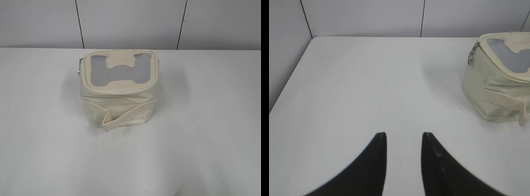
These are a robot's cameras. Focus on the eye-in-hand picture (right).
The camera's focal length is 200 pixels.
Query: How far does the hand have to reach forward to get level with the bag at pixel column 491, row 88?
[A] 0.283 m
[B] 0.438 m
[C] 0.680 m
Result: A
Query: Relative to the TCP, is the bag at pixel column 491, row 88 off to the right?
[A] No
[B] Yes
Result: B
